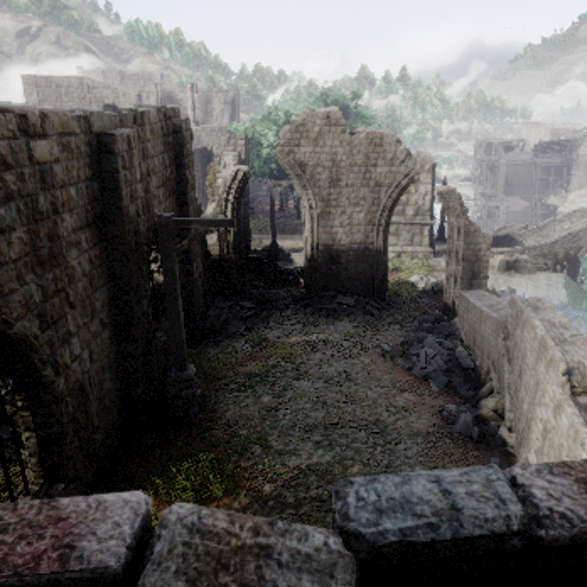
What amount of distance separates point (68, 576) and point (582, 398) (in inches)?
315

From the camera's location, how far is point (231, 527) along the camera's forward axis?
1.53 meters

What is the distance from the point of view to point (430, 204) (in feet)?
102

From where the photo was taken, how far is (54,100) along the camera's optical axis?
6095cm

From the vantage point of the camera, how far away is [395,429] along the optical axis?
12016 mm

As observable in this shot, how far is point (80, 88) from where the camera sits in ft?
197

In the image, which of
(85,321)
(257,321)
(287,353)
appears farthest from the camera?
(257,321)

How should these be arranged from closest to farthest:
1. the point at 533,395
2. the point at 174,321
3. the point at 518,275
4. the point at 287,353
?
the point at 533,395, the point at 174,321, the point at 287,353, the point at 518,275

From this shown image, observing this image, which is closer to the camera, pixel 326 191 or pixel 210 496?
pixel 210 496

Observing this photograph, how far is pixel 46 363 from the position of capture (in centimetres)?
896

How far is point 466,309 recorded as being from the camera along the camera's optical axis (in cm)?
1717

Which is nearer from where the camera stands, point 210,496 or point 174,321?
point 210,496

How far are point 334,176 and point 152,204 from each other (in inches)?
334

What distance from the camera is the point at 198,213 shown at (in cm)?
1982

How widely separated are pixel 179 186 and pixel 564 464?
53.2 feet

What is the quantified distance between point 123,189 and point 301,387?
6.57 metres

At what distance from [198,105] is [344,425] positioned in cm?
6430

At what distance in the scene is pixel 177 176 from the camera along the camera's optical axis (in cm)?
1679

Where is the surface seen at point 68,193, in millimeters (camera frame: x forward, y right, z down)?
(9941, -3762, -1722)

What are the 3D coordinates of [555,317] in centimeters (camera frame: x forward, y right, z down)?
(1073, 557, 52)

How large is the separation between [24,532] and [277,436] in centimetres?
1078

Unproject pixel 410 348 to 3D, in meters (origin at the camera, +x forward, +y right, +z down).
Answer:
(17.02, 3.84, 1.77)

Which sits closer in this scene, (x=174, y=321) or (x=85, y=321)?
(x=85, y=321)
